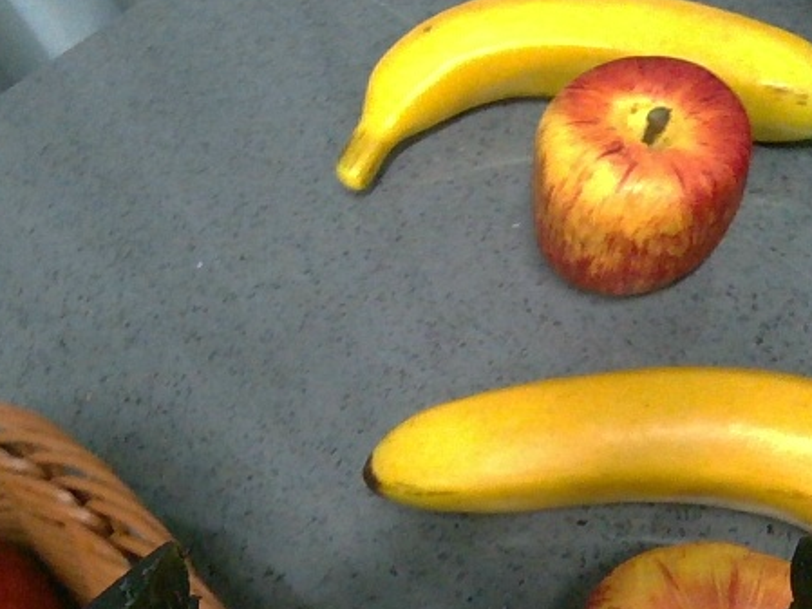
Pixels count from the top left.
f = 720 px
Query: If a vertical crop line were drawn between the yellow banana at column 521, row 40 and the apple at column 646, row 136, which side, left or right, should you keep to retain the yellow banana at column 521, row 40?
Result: left
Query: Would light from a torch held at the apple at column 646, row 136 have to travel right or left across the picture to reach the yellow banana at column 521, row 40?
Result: left
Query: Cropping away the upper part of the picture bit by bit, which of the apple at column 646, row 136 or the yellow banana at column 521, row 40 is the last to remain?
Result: the apple
